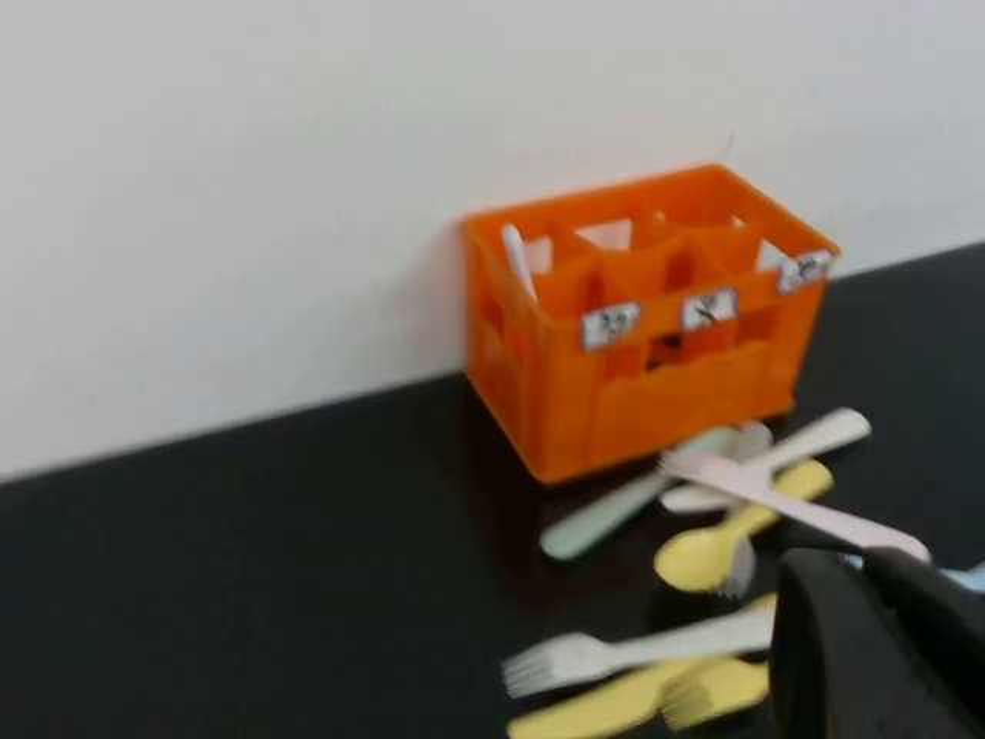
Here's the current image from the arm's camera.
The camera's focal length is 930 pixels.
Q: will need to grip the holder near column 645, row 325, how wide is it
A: ~9.2 inches
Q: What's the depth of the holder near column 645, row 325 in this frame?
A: ~20.4 inches
